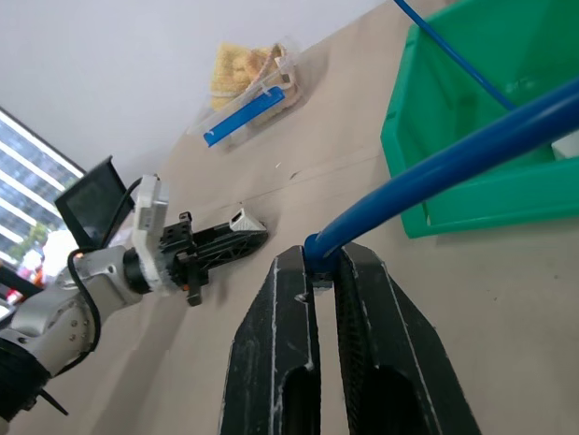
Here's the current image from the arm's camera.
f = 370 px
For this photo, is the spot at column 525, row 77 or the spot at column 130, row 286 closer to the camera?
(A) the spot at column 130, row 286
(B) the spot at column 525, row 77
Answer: (B) the spot at column 525, row 77
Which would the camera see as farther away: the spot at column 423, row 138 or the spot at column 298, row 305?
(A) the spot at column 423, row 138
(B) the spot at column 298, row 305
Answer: (A) the spot at column 423, row 138
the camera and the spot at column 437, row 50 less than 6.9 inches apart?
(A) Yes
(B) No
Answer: (B) No
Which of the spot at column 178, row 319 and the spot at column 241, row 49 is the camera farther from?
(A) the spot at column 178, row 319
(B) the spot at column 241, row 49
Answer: (B) the spot at column 241, row 49
